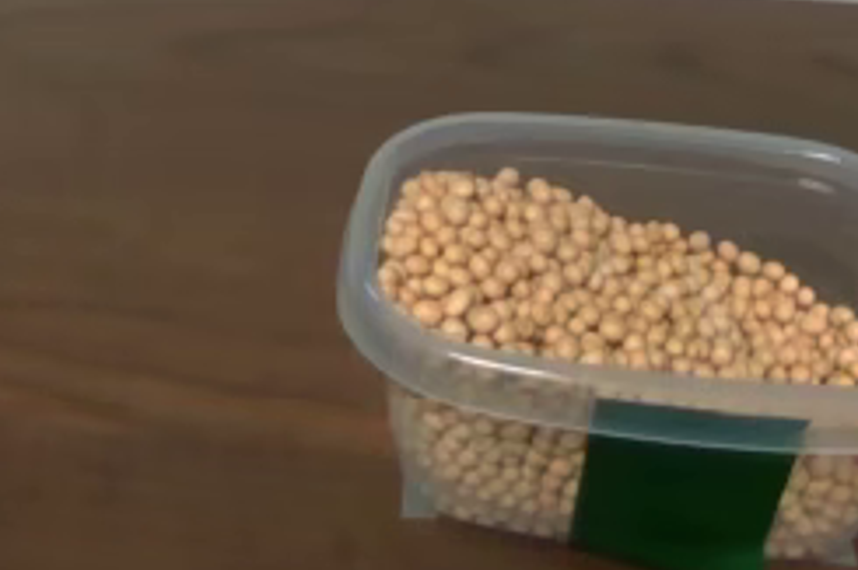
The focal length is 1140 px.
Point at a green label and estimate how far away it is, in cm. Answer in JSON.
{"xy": [670, 501], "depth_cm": 26.6}
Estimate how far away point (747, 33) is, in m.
0.551
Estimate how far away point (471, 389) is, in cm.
24.8
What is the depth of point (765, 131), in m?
0.473
